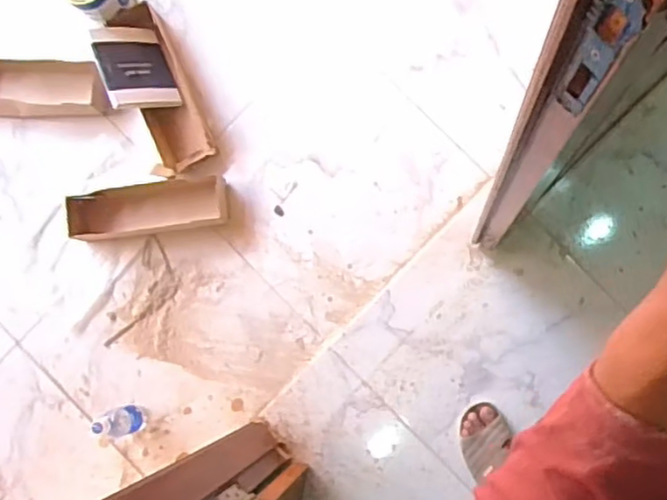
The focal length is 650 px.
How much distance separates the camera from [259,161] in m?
1.463

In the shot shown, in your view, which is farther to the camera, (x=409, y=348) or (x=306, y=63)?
(x=306, y=63)

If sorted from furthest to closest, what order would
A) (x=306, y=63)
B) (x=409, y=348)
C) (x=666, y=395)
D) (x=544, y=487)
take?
(x=306, y=63) > (x=409, y=348) > (x=544, y=487) > (x=666, y=395)

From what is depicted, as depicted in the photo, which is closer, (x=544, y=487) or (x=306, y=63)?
(x=544, y=487)

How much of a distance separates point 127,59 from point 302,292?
2.001ft

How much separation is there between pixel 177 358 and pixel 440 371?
596 millimetres

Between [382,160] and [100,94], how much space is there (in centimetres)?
64.0

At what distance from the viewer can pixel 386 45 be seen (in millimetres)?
1519

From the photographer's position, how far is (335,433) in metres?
1.373

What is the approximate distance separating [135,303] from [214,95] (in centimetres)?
49.3

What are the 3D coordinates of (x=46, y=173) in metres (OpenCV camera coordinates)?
(-0.655, -0.163, 1.623)

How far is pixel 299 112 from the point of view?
4.869 ft

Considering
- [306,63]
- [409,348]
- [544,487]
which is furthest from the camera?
[306,63]

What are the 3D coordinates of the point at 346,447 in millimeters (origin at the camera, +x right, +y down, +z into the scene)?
(32, 435, 1366)

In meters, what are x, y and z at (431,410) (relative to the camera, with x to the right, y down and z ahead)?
(0.214, 0.348, 1.340)

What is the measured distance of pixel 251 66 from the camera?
59.28 inches

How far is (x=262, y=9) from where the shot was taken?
59.93 inches

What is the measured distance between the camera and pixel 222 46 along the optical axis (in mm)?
1496

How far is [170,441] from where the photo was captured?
147.5 cm

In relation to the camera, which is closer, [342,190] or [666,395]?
[666,395]

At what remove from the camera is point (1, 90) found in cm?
164.6

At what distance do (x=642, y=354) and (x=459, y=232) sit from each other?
3.801 ft

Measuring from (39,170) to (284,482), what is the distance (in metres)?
0.938
